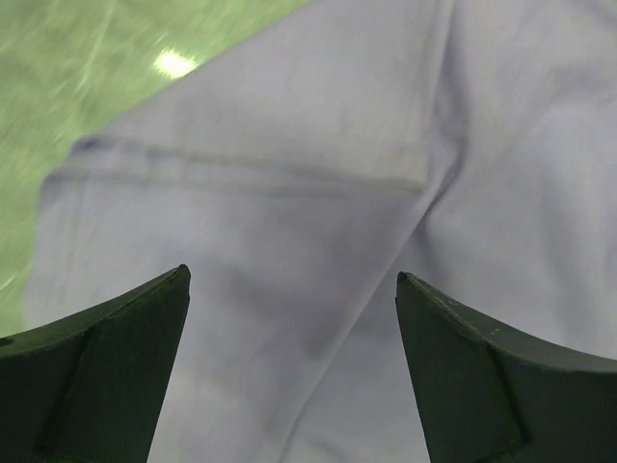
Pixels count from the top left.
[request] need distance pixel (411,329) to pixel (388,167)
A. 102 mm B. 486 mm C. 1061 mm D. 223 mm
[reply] A. 102 mm
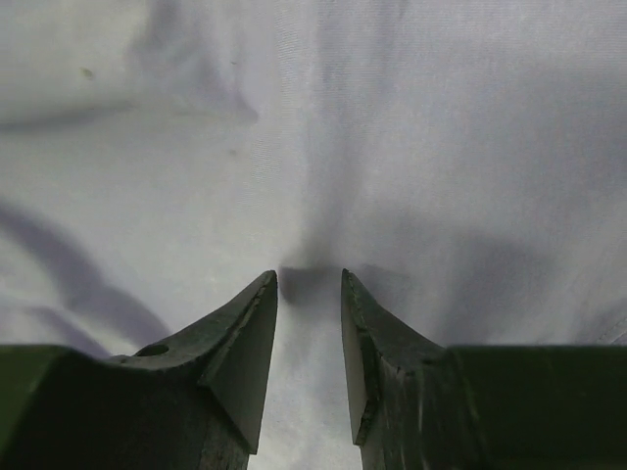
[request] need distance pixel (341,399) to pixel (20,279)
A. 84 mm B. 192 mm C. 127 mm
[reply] B. 192 mm
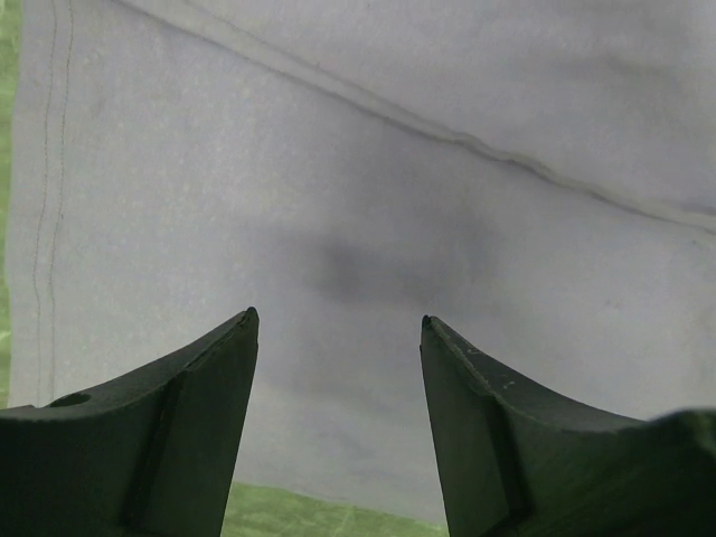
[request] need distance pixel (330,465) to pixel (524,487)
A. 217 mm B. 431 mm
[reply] A. 217 mm
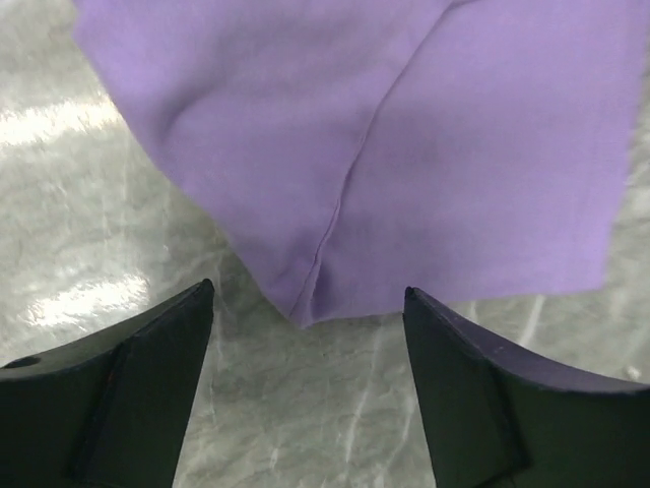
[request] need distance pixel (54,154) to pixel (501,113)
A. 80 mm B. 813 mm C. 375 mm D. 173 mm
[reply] D. 173 mm
